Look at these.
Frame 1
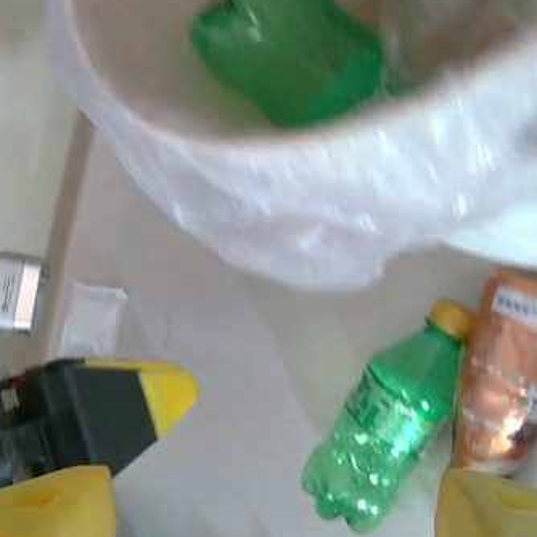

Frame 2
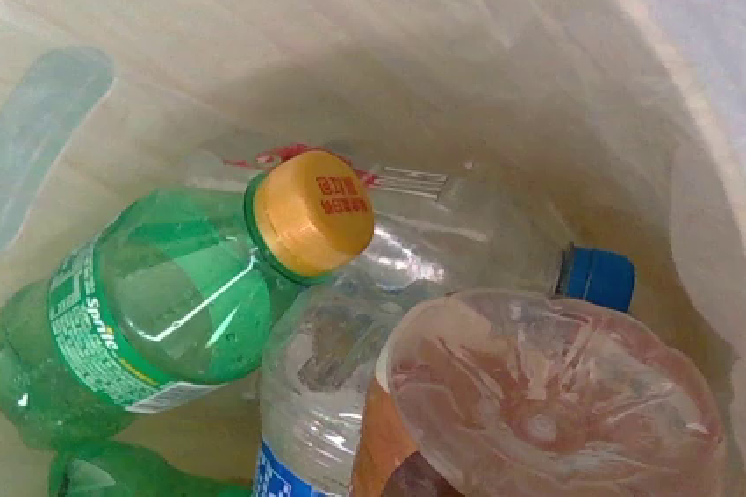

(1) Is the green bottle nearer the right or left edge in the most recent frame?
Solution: Left.
